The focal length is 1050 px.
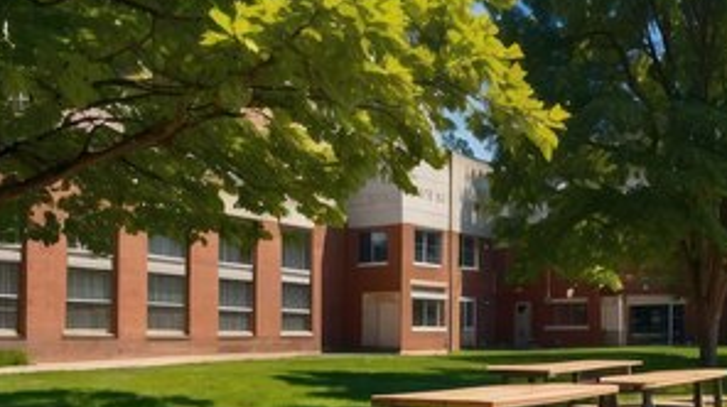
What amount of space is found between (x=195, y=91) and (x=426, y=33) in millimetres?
2034

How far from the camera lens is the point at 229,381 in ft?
70.9

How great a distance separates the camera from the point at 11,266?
107 feet

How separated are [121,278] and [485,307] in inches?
859

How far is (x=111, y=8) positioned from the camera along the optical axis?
9739 millimetres

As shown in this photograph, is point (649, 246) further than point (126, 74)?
Yes

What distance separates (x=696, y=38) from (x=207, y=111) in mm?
19425

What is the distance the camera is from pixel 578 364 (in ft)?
42.1

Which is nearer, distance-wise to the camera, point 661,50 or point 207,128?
point 207,128

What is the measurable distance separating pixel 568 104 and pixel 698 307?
752 centimetres

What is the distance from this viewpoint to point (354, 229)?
4685cm

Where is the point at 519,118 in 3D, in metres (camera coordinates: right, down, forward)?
(1.37, -0.74, 9.20)

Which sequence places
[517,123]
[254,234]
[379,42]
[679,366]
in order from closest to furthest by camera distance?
[379,42] → [517,123] → [254,234] → [679,366]

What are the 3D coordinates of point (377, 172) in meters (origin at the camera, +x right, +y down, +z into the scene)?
(0.16, -0.34, 11.86)

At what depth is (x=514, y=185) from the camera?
25.7 metres

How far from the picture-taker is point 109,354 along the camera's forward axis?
1374 inches

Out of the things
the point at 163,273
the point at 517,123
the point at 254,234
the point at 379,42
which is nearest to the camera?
the point at 379,42

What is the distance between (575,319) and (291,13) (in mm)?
51007

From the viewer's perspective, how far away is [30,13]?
908cm

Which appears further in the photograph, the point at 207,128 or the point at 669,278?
the point at 669,278

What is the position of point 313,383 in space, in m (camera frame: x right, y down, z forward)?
(-1.00, 3.67, 21.55)

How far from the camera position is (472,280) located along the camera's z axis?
50.8 metres

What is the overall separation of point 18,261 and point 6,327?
1965 mm
